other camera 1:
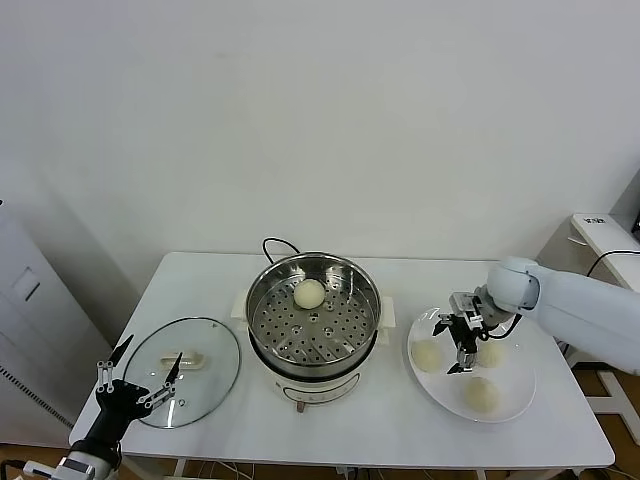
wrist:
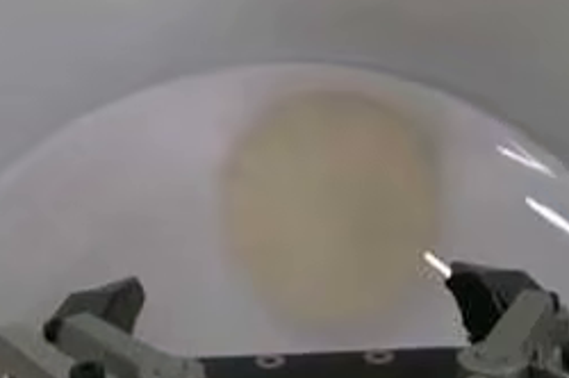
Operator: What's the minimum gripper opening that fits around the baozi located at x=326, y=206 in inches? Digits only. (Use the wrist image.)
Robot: 3.5
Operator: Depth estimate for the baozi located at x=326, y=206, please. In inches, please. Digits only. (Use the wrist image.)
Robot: 11.6
